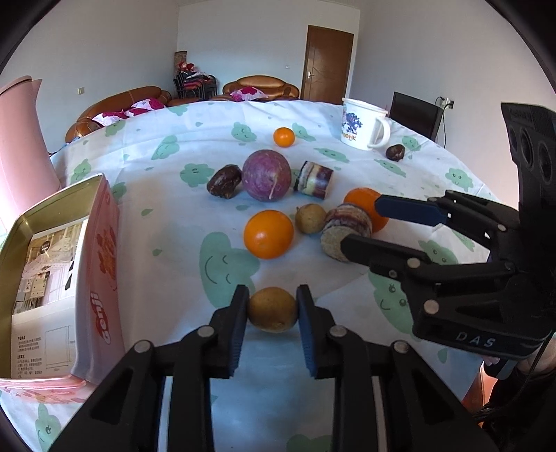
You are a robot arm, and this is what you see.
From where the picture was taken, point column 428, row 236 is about 20.1 centimetres away.
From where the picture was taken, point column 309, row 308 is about 9.3 centimetres away.
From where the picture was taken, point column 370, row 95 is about 274.1 centimetres away.
